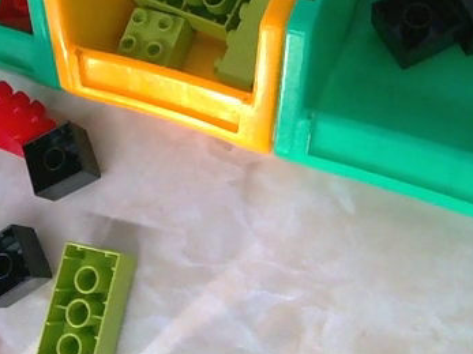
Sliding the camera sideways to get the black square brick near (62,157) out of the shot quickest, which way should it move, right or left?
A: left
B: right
B

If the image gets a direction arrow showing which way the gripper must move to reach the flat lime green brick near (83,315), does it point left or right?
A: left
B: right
A

